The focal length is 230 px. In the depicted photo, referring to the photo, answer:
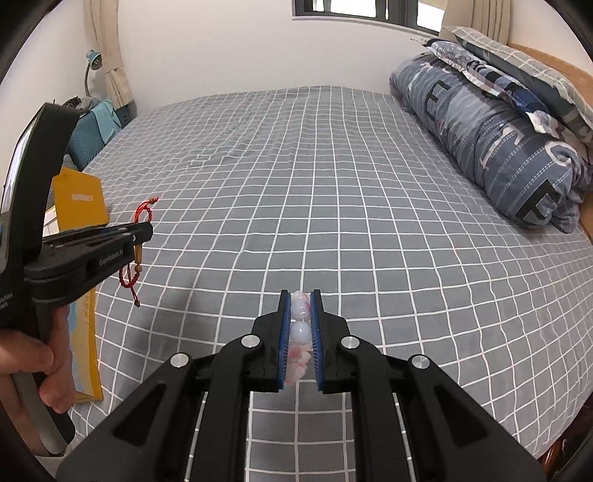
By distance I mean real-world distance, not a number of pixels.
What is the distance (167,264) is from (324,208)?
286 mm

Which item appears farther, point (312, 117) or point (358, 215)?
point (312, 117)

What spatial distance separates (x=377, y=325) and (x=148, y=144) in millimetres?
978

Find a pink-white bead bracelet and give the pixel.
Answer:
[299,334]

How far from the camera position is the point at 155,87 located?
83.8 centimetres

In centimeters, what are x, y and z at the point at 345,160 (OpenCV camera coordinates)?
(10.7, -20.3, 54.2)

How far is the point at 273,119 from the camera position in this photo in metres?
0.743

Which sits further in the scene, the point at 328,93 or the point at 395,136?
the point at 328,93

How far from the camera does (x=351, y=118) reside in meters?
0.728

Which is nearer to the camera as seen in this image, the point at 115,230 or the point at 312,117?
the point at 115,230

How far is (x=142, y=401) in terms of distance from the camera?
4.2 centimetres

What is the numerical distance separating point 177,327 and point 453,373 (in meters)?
0.348

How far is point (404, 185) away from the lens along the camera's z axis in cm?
46.5

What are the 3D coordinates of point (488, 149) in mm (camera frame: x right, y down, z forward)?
(434, -216, 369)

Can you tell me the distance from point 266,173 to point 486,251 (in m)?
0.486

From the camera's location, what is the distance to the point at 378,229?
0.365 metres

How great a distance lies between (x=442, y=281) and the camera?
0.922 ft

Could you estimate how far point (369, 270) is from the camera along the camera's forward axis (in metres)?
0.307
